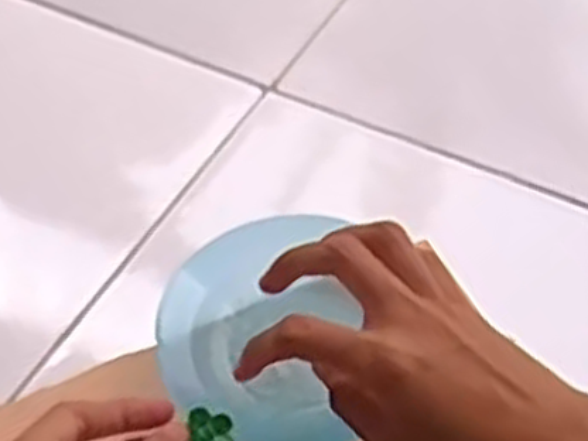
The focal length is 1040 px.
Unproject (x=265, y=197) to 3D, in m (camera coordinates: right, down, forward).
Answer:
(-0.024, -0.022, 0.965)

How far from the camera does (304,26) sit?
1246 millimetres

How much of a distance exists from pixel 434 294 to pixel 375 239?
3.2 centimetres

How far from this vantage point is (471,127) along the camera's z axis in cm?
238.2

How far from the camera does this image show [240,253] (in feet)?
1.74

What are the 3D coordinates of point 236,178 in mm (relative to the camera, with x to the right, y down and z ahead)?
(-50, -39, 968)

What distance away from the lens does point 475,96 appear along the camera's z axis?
2.34 meters

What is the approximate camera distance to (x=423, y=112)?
2413mm

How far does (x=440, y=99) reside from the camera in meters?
2.38

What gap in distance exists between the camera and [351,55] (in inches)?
93.81

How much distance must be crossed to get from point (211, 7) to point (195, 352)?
2.575 feet

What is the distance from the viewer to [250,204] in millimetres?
968

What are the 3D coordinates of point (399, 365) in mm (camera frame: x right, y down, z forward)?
(39, 53, 383)

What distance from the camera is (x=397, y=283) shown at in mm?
408
